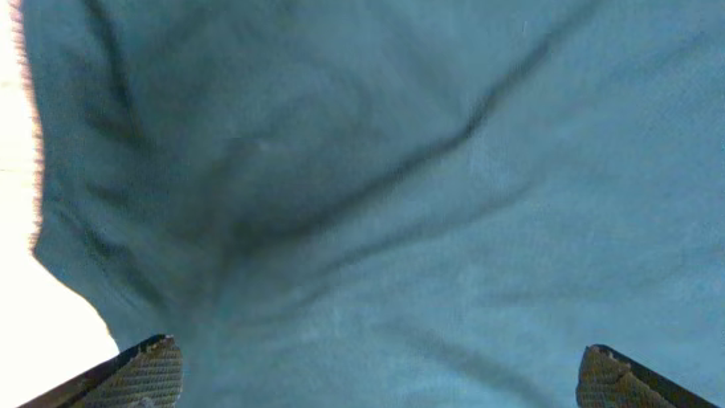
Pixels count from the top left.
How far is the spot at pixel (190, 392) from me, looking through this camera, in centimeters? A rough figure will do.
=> That's 29 cm.
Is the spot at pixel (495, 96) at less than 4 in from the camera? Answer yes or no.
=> No.
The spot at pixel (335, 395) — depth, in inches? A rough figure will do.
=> Its depth is about 12 in.
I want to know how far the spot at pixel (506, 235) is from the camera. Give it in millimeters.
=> 276 mm, roughly.
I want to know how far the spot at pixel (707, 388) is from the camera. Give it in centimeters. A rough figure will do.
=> Around 34 cm.
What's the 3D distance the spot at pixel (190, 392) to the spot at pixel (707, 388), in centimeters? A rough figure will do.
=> Best guess: 40 cm.
